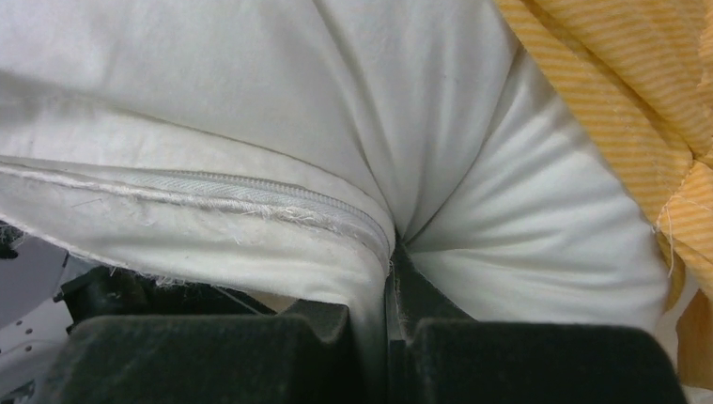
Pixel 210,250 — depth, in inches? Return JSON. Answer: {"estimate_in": 3.9}
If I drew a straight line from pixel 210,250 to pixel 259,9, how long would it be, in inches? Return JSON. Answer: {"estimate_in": 2.3}
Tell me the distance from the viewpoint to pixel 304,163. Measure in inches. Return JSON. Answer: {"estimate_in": 4.0}
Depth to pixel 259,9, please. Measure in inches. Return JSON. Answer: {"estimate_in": 3.9}
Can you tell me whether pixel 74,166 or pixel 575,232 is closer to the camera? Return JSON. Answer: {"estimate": "pixel 74,166"}
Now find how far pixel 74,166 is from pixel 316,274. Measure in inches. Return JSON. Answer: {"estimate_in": 2.5}
